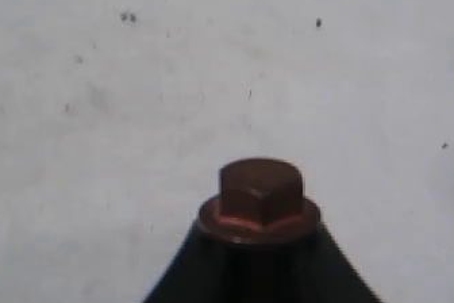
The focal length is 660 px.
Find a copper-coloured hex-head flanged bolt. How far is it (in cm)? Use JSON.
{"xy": [261, 207], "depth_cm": 10.2}
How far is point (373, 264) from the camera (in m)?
0.287
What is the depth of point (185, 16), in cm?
37.2
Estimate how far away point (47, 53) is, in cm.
34.9
